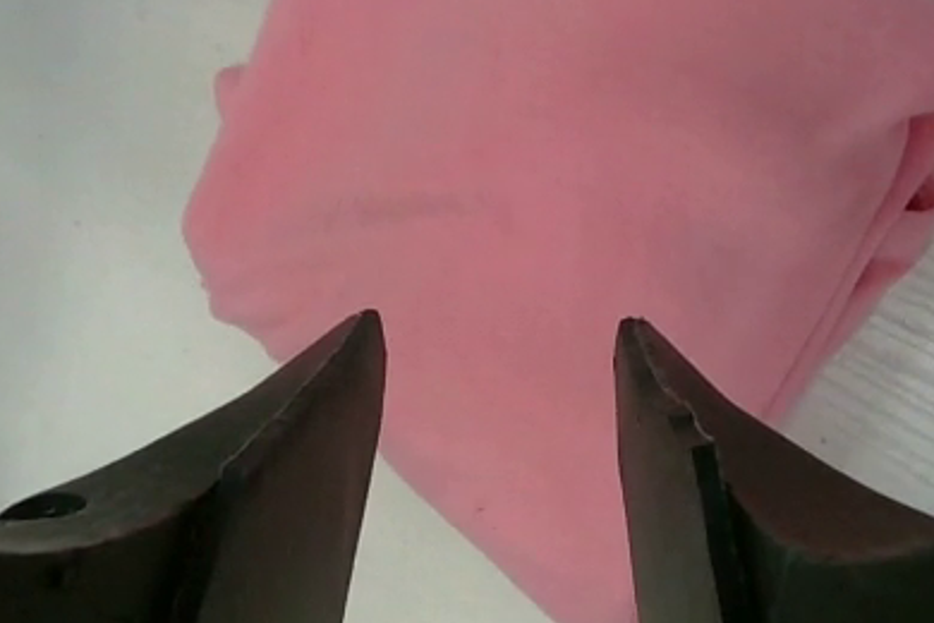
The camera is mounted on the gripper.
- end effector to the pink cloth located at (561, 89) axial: 11 cm
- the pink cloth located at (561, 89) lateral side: Right
